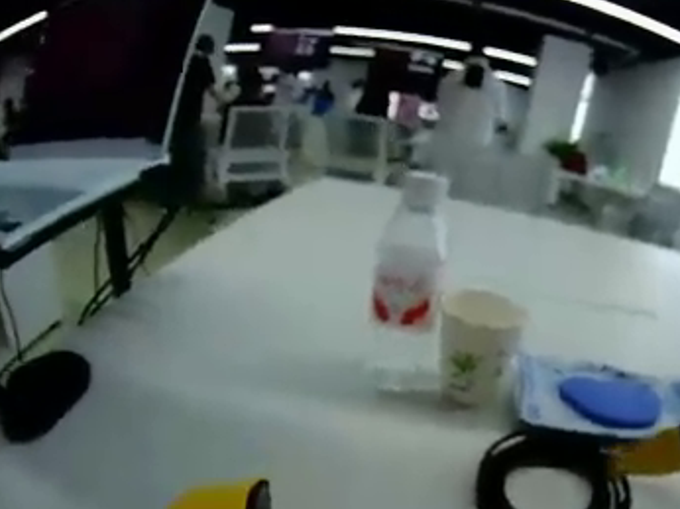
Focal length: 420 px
<question>What's the depth to the point at column 207, row 197? I need it in m. Number only.</question>
<answer>3.45</answer>
<question>So which is further, the point at column 342, row 354 or the point at column 582, row 22?</question>
<answer>point at column 582, row 22</answer>
<question>How far from the camera would you say the point at column 529, row 142 is? I need it in m. Number only.</question>
<answer>5.19</answer>
<question>If you measured from the camera, how much farther would the point at column 604, row 63 be than the point at column 610, row 199? I need it in m. Number only.</question>
<answer>2.04</answer>
<question>Range to the point at column 598, row 18? I need it in m. Number only.</question>
<answer>3.93</answer>
